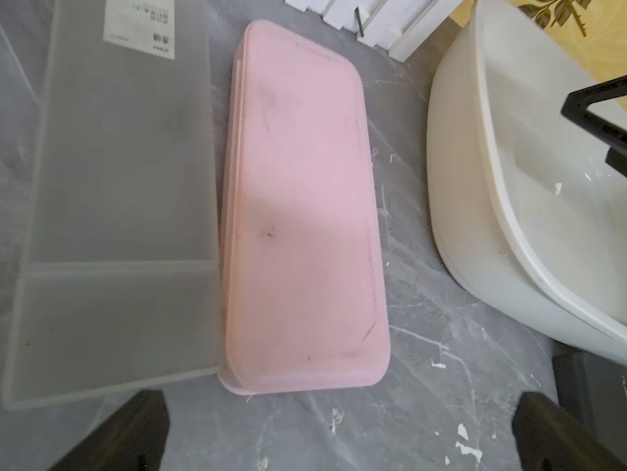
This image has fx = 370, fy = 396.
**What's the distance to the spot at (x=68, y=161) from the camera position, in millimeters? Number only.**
155

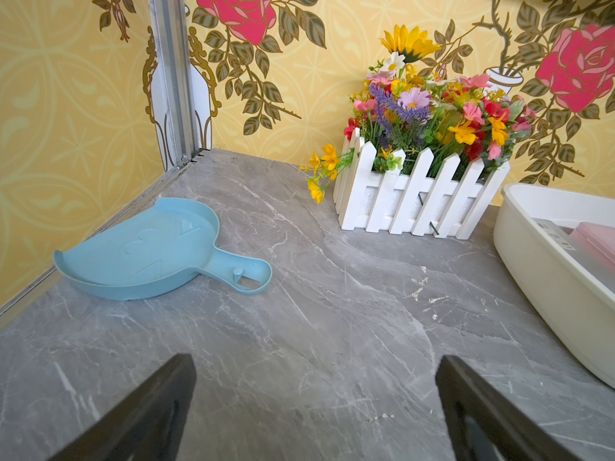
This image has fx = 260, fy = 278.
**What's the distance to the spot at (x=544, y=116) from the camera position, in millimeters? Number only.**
439

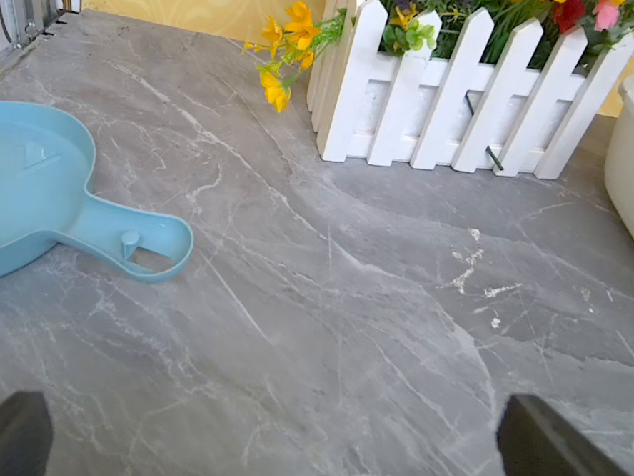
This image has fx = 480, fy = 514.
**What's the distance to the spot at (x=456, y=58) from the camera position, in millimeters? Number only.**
319

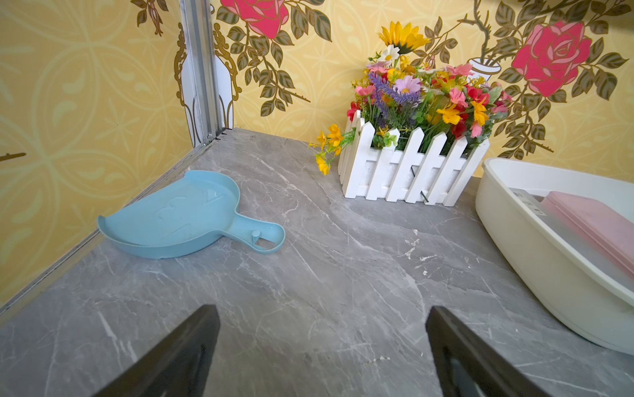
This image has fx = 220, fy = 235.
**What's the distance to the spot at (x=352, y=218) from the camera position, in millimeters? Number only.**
329

